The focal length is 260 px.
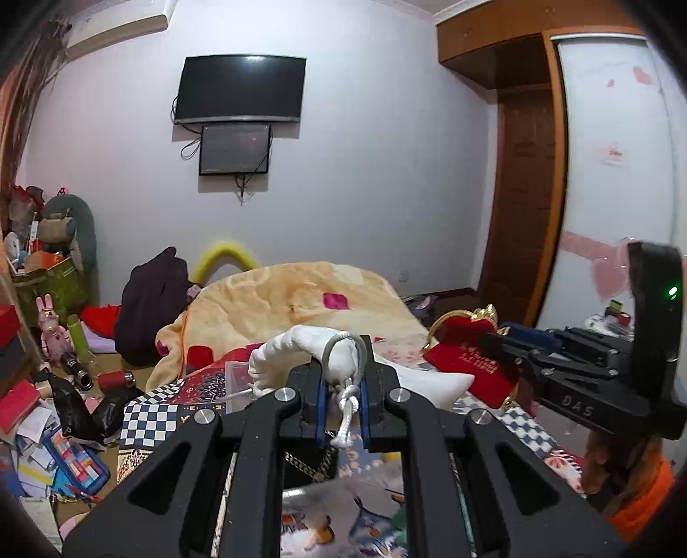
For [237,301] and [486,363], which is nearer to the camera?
[486,363]

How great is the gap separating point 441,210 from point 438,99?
0.902 metres

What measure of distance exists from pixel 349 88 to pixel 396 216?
3.109 feet

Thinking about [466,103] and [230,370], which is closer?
[230,370]

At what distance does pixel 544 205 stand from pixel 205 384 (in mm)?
2202

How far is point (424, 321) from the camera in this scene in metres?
1.679

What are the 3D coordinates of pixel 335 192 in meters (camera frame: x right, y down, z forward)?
(-0.049, -0.530, 1.589)

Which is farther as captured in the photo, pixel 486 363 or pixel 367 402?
pixel 486 363

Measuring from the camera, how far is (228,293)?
77.6 centimetres

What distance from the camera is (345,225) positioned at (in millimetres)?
1694

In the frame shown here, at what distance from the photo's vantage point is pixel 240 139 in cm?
120.2

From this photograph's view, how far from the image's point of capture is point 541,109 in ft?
4.303

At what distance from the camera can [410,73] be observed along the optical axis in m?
1.451

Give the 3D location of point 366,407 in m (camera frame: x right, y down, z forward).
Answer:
(0.007, 0.041, 0.076)

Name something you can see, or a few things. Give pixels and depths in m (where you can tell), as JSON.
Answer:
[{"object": "yellow blanket", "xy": [296, 300], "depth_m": 0.793}, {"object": "red pouch", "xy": [466, 357], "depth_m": 0.176}, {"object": "wardrobe", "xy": [618, 171]}, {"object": "white drawstring pouch", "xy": [339, 353], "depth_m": 0.104}, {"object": "cluttered floor", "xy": [47, 429]}]

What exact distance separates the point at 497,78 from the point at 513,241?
1.426 metres

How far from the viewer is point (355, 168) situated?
1579mm

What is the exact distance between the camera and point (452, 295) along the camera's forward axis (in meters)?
2.326
